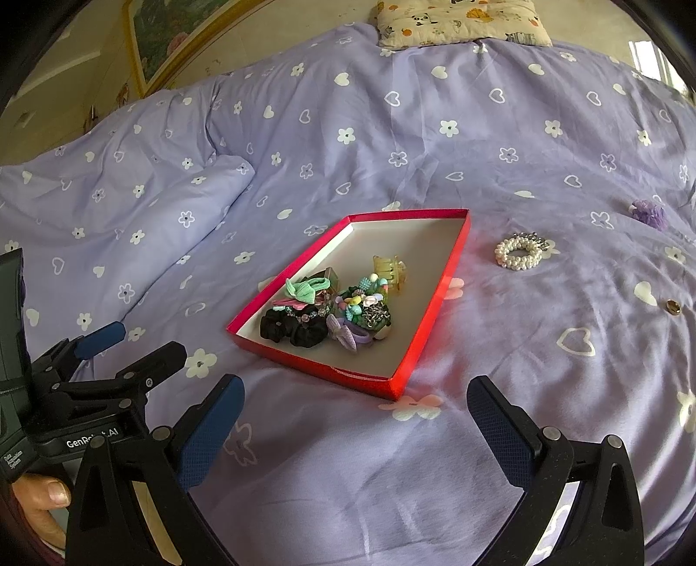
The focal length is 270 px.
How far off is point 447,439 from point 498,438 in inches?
2.48

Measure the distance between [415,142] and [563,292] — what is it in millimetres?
454

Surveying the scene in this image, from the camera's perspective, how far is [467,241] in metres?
0.321

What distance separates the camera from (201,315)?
1.158 feet

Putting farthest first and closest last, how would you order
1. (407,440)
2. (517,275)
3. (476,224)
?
(476,224)
(517,275)
(407,440)

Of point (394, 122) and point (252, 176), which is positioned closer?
point (394, 122)

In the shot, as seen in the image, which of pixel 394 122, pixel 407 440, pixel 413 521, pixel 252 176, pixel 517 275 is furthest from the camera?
pixel 252 176

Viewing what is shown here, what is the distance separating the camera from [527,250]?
0.268 metres

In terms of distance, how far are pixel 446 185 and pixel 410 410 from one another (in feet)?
1.391

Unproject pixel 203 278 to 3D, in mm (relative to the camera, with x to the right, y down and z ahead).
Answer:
(-284, -39, 452)

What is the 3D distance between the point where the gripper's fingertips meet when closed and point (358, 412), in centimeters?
4.3

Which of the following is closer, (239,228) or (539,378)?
(539,378)

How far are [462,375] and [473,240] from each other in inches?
8.23

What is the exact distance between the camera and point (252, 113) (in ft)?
2.000

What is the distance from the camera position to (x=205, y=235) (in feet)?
2.057

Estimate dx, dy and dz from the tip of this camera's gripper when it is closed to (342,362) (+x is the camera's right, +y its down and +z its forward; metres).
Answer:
(-0.011, 0.017, 0.097)

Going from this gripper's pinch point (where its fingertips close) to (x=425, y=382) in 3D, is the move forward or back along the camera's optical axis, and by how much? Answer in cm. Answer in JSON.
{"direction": "forward", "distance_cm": 5.7}

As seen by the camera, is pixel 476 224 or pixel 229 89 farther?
pixel 229 89

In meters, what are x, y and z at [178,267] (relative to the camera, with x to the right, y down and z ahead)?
(-0.414, -0.075, 0.535)

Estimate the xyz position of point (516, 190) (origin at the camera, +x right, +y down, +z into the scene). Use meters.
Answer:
(0.276, -0.183, 0.365)

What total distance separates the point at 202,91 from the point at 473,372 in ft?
3.692

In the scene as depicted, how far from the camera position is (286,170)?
2.131 feet

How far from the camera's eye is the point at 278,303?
0.287m

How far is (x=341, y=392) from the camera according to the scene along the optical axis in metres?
0.182

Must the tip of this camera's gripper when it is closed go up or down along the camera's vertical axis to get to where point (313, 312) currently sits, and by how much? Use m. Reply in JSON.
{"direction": "up", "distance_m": 0.023}

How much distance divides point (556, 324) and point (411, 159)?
0.469 m

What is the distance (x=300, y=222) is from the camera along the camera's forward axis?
509 mm
